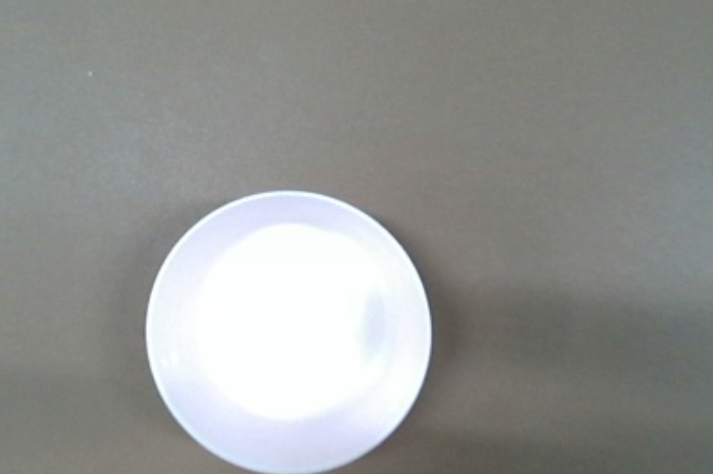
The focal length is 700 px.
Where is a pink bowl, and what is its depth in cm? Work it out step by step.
Position in the image: (289, 332)
Endpoints: (145, 333), (432, 333)
Apparent span = 432 - 145 = 287 px
Physical span ≈ 12.3 cm
Distance = focal length · physical span / apparent span = 700 · 12.3 / 287 = 30.0 cm
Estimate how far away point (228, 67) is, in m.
0.329
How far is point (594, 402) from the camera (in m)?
0.334
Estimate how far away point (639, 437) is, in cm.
33.4
